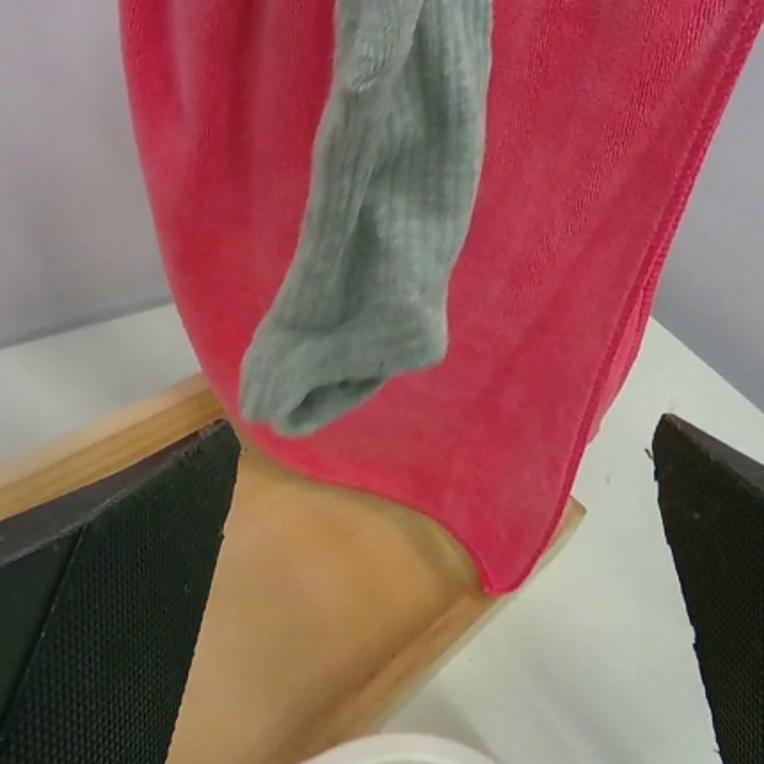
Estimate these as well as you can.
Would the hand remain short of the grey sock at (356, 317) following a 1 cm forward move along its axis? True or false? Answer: true
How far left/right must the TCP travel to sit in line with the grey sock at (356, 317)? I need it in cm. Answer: left 1.8 cm
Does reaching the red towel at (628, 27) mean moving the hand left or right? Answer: right
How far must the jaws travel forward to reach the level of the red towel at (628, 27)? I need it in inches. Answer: 6.0 in
